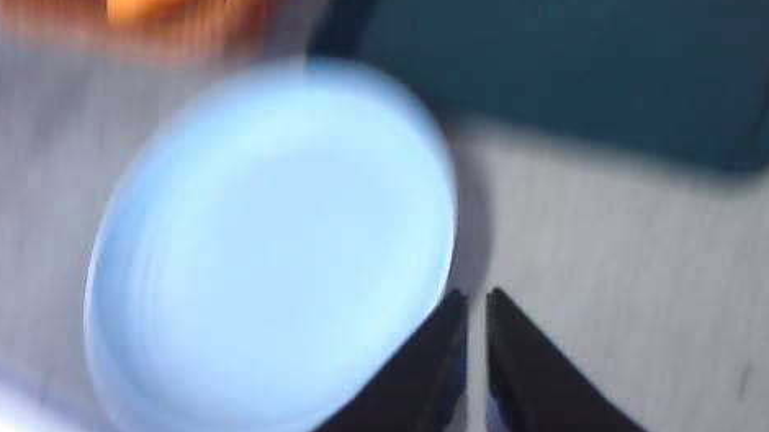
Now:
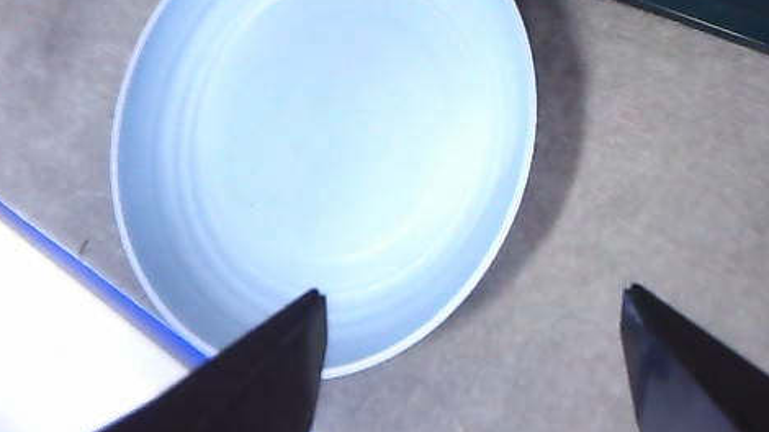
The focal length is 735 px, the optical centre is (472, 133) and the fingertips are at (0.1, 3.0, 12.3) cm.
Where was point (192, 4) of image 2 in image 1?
[159, 168]
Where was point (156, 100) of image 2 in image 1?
[126, 247]
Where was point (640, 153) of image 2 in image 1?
[536, 247]
